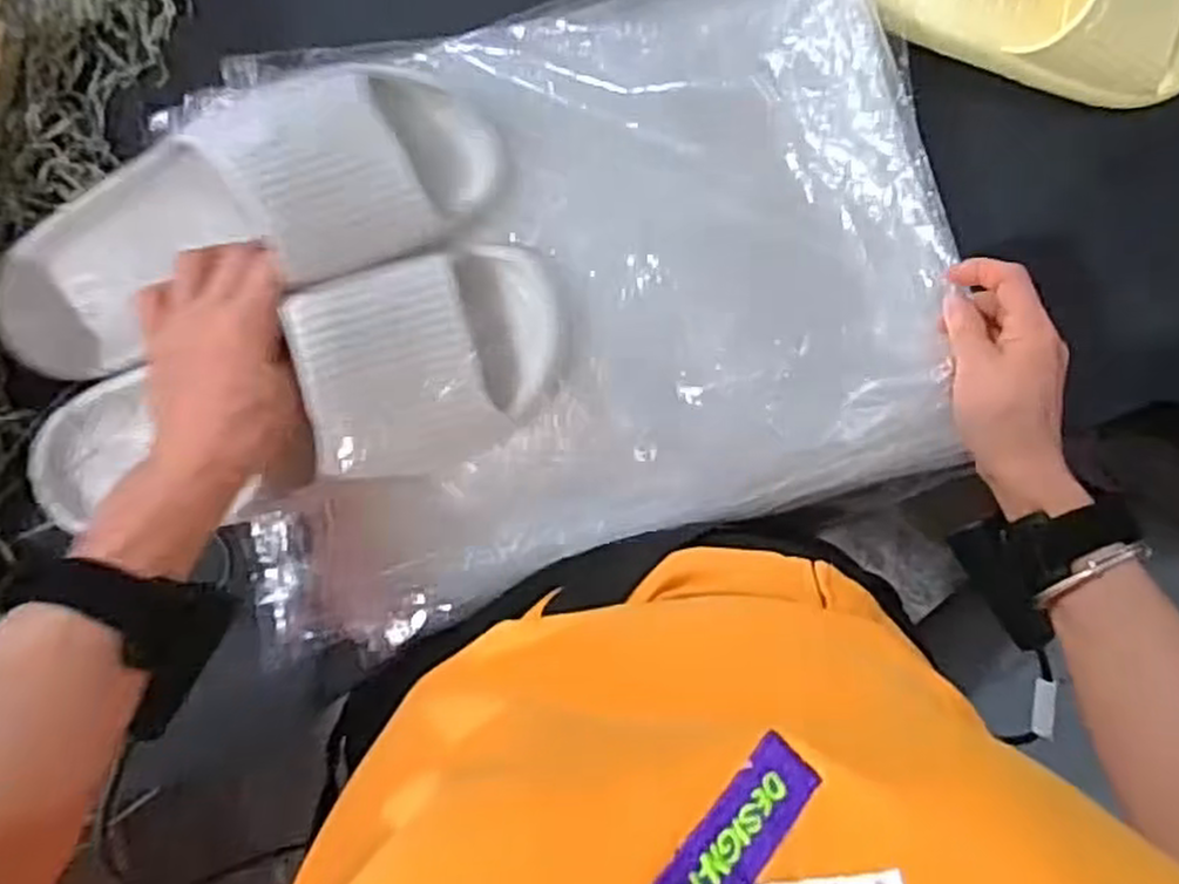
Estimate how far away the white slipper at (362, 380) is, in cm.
44.4
